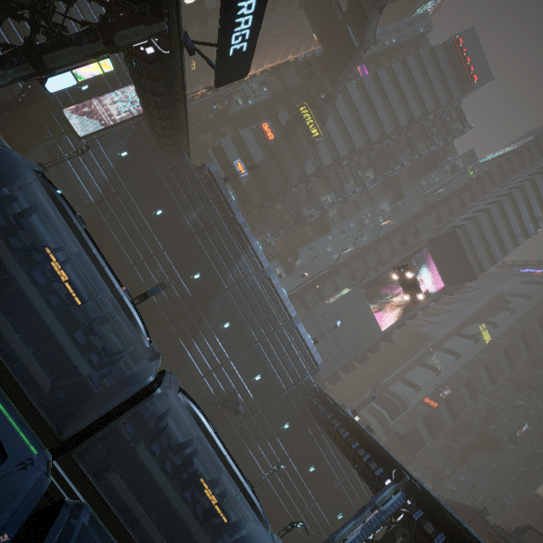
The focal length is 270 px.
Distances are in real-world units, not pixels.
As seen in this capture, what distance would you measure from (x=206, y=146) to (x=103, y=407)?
33.5 metres

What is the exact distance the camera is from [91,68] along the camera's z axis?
12.6m

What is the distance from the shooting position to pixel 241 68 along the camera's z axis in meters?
13.5

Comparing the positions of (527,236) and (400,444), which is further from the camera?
(400,444)

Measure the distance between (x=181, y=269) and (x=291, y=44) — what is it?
5434 centimetres

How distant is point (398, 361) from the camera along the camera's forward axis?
214ft

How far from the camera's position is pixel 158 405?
2064 cm

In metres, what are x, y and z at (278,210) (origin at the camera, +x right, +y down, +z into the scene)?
(1.07, -9.01, 40.34)

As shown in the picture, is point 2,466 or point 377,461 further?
point 377,461

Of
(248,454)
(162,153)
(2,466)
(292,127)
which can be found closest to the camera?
(2,466)

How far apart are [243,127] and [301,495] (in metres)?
45.7

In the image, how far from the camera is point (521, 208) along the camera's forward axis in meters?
47.0

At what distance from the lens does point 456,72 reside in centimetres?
4534

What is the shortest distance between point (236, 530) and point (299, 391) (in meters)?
18.2

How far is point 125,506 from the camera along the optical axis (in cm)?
861

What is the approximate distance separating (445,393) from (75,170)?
226 ft

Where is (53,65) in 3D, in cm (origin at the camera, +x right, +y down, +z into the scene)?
(-921, -870, 1148)

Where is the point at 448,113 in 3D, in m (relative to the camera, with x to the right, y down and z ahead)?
(31.62, -28.28, 48.53)

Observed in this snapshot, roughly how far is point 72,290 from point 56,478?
16.9 feet

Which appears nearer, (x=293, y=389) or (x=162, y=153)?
(x=162, y=153)

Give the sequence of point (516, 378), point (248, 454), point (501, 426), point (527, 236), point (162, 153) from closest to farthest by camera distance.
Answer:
point (162, 153)
point (248, 454)
point (527, 236)
point (501, 426)
point (516, 378)

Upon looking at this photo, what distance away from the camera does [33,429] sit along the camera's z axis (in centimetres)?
730

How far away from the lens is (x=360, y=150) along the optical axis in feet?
144
